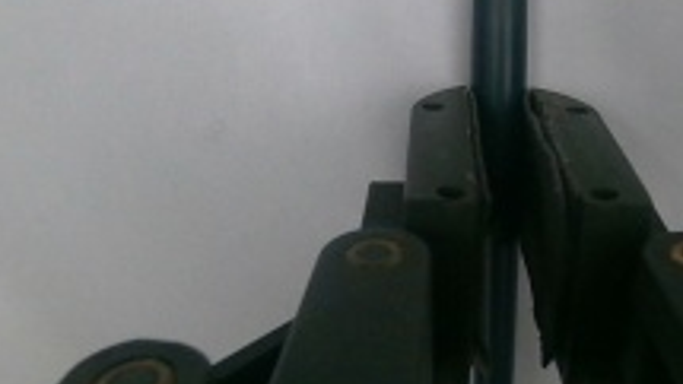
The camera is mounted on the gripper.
- The dark pen located at (500,52) and pixel (233,176): which is further from the camera?
- Pixel (233,176).
- Say the depth of pixel (265,268). Answer in inches. A rough figure will do. Say it as you would aloud.
- Five inches.
- I'd like to know which is nearer the camera: pixel (277,293) or pixel (389,239).
- Pixel (389,239).
- Along the viewing direction, how far away is pixel (624,331)? Answer in inches. A rough figure will do. Say it as you would aloud.
- Three inches.
- How far does the camera sit from pixel (547,176)? Answer in inches. A rough figure will do. Say it as you would aloud.
- Three inches.
- Tell me how far into the scene pixel (484,112) sits, measured from the camera. Answer in inches. A rough figure will do. Say it as you would aloud.
- Four inches.
